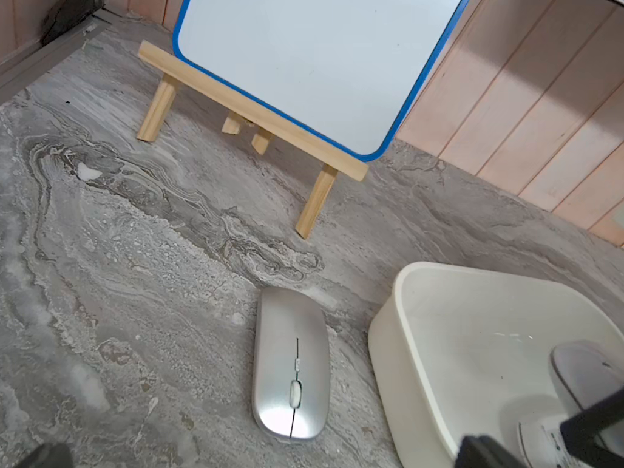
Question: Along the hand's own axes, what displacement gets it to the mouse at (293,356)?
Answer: Shift 2.0 centimetres right, 11.7 centimetres down and 15.0 centimetres forward.

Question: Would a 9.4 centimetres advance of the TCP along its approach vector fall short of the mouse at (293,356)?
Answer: yep

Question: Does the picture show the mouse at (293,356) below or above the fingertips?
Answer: The mouse at (293,356) appears above the fingertips in the picture.

